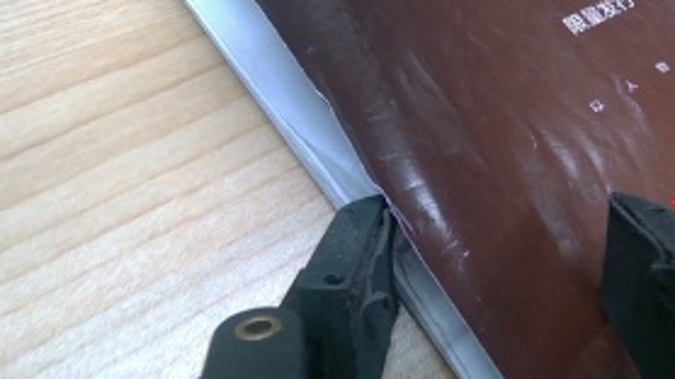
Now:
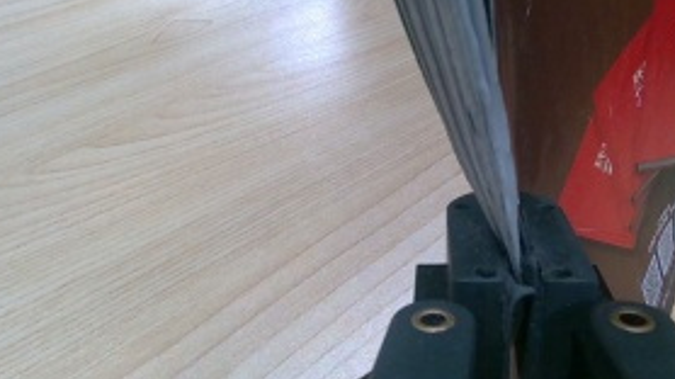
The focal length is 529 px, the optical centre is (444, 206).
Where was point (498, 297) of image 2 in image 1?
on the gripper
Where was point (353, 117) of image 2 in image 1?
out of view
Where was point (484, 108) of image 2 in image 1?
moved
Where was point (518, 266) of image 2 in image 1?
on the gripper
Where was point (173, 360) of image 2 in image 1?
[146, 82]
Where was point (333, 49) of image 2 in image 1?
out of view
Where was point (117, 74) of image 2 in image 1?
out of view
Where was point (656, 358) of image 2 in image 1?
on the gripper
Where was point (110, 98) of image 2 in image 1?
out of view
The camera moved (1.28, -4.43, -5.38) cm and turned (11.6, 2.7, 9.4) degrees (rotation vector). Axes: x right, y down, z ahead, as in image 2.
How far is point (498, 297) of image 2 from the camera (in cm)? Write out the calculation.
Match in image 1: it moves with the camera, so can't triangulate
Depth by eye ~ 7.9 cm
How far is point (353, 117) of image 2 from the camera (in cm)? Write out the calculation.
Match in image 1: out of view, so can't triangulate
Depth by eye ~ 25.5 cm
